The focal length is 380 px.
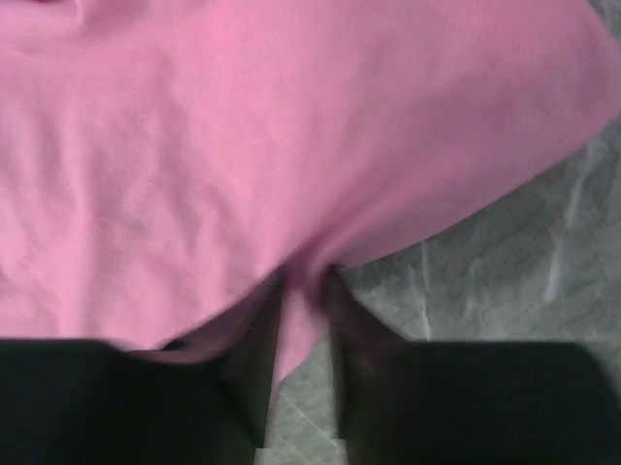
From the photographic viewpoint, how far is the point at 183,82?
0.127 metres

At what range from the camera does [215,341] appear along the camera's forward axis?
0.079m

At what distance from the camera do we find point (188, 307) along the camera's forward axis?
0.161m

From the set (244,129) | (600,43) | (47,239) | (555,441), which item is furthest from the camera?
(47,239)

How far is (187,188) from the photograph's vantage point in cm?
14.1

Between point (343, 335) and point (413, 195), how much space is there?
6.0 cm

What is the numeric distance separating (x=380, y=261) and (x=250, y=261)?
50 millimetres

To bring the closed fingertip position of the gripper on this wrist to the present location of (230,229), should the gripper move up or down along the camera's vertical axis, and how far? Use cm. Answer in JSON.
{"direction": "up", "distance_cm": 1.9}

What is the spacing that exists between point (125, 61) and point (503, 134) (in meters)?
0.124

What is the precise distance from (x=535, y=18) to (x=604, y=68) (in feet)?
0.078

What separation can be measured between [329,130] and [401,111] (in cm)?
2.3

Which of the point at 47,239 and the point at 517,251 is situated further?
the point at 47,239

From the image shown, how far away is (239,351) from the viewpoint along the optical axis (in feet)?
0.238

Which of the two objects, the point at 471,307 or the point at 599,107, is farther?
the point at 471,307

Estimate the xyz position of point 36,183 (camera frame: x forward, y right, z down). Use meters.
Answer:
(0.149, -0.112, -0.019)

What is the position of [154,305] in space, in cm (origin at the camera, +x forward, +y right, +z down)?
(16.3, -7.0, 3.2)

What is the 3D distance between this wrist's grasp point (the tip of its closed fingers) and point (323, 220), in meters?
0.028

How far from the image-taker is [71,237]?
0.155m

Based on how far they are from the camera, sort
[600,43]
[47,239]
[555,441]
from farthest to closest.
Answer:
[47,239] > [600,43] > [555,441]

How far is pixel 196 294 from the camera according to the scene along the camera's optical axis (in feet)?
0.520

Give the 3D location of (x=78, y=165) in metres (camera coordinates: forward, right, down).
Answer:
(0.143, -0.091, -0.025)

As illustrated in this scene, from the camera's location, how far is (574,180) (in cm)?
11.9

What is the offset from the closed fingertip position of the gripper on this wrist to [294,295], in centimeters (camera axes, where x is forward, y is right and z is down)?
(0.3, -0.4, 0.8)

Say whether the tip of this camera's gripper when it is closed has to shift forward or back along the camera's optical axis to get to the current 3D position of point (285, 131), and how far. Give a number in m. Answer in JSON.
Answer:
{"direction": "back", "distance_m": 0.023}

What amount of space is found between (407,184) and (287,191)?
1.61 inches

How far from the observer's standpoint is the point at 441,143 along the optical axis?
0.118 m

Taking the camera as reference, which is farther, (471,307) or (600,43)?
(471,307)
